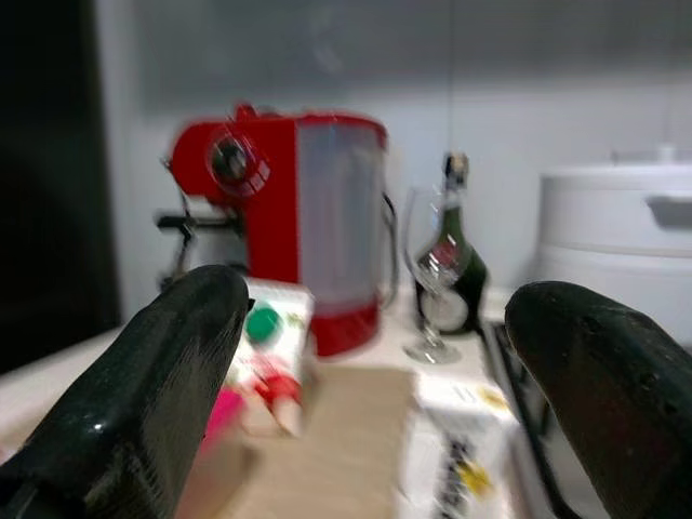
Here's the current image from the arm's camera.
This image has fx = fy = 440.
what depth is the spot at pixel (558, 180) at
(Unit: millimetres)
434 mm
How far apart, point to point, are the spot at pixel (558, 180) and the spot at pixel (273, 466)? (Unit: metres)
0.368 m
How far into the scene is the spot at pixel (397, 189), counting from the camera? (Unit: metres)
0.660 m
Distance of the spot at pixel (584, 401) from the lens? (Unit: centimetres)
7.5 cm
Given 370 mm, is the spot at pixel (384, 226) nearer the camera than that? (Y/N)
N
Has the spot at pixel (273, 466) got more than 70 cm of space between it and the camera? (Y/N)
N
